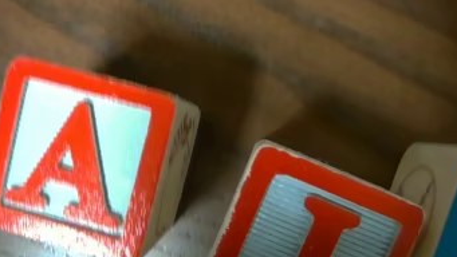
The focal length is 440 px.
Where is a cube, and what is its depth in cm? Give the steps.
Location: (94, 131)
Edges: (65, 246), (108, 78)
Apparent span = √((108 - 65)² + (246 - 78)²) = 173 px
True span ≈ 3.0 cm
Depth = focal length × true span / apparent span = 440 × 3.0 / 173 = 7.6 cm
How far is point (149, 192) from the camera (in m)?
0.072
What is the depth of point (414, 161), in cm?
9.0
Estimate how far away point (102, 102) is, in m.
0.072
